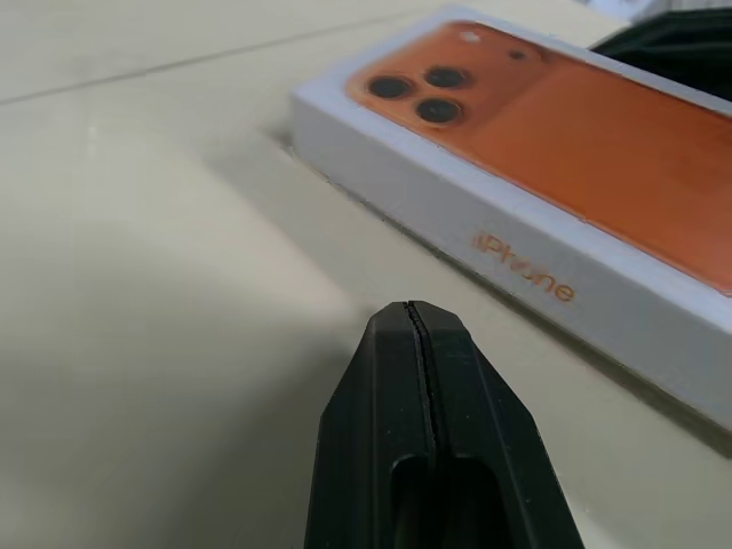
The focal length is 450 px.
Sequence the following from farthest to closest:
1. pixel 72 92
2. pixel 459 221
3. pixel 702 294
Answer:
pixel 72 92 → pixel 459 221 → pixel 702 294

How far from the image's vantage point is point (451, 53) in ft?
0.49

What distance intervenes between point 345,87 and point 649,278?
0.10 m

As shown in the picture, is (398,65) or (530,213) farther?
(398,65)

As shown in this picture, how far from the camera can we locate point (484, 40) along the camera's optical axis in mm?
157

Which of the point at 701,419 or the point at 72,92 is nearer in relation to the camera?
the point at 701,419

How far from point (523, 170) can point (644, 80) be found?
7.1 centimetres

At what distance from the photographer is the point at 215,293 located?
112 mm

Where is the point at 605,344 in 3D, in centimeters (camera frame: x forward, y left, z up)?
(10.9, -5.8, -1.6)

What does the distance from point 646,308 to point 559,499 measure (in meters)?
0.06

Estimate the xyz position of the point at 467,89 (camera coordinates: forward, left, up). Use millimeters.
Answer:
(136, -30, 57)

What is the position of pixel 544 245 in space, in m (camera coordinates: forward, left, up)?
(0.103, -0.041, 0.007)

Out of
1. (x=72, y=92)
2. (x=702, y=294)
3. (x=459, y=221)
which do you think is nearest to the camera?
(x=702, y=294)

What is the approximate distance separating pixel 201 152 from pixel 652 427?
15.1cm

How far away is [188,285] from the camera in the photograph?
11.2cm

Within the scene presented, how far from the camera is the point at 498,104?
132 millimetres

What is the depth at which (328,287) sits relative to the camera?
0.393ft

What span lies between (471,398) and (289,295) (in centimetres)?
6.5

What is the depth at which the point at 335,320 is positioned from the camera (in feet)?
0.37

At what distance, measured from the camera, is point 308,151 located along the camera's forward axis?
0.494ft

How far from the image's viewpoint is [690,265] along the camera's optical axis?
0.311 feet

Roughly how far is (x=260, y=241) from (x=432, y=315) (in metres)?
0.06

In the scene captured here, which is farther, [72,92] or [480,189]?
[72,92]
